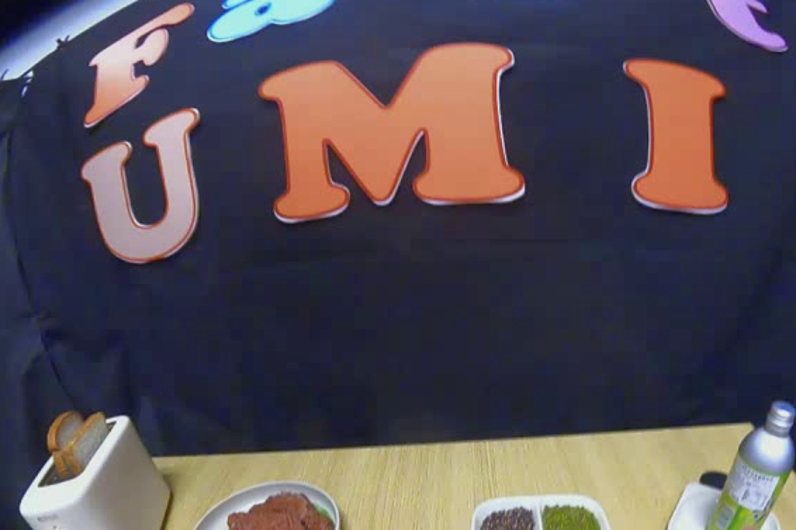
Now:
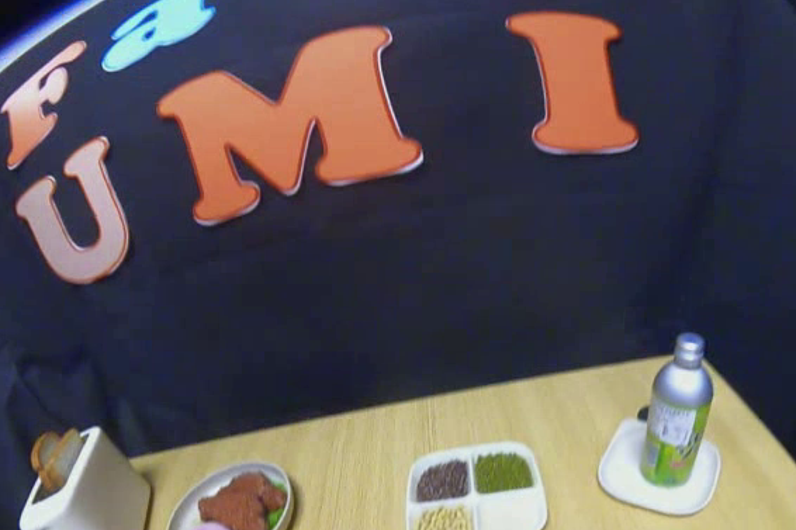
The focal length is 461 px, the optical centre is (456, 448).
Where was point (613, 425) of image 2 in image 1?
[678, 488]
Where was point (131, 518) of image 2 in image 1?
[146, 521]
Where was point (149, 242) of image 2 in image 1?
[218, 230]
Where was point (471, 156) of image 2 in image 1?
[566, 195]
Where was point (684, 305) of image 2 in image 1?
[739, 378]
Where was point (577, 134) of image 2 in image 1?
[673, 189]
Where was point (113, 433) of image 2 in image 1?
[137, 427]
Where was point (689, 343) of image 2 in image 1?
[783, 411]
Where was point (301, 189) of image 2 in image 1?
[394, 201]
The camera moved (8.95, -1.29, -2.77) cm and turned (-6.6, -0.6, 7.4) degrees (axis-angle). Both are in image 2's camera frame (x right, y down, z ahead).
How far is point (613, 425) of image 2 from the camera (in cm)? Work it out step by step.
Same point in image 1: (678, 488)
Lens distortion: too large to triangulate
Estimated depth ~ 59.6 cm
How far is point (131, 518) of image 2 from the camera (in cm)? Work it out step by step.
Same point in image 1: (146, 521)
Lens distortion: too large to triangulate
Estimated depth ~ 56.8 cm
